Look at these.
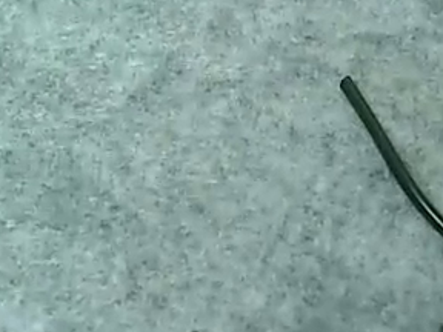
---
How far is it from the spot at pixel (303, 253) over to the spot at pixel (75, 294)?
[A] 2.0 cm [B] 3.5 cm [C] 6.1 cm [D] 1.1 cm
[C]
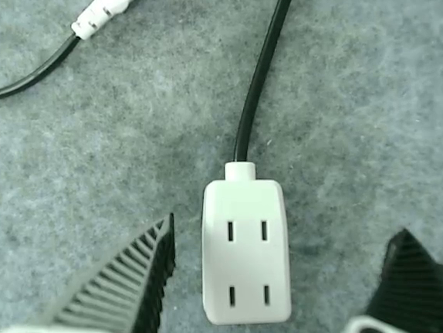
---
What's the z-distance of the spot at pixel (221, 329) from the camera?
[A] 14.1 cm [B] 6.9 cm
[A]
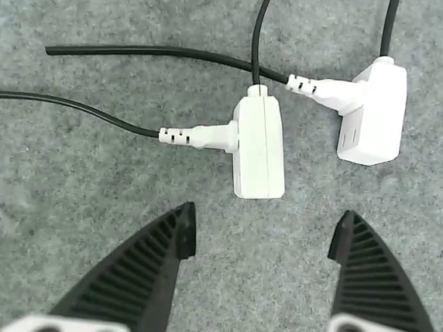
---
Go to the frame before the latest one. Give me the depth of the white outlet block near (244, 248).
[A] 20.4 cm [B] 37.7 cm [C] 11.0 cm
[C]
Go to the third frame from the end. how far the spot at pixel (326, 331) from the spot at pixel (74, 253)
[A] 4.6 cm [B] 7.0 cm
[B]
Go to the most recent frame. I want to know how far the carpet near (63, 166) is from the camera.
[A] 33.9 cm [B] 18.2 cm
[B]
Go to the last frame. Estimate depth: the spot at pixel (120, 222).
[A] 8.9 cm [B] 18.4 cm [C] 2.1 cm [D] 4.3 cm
[B]
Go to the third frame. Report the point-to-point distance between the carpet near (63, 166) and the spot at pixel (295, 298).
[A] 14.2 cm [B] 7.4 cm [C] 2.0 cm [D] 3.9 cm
[A]
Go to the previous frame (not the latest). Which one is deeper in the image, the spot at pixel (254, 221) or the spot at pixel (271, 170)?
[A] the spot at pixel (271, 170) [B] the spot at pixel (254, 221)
[A]
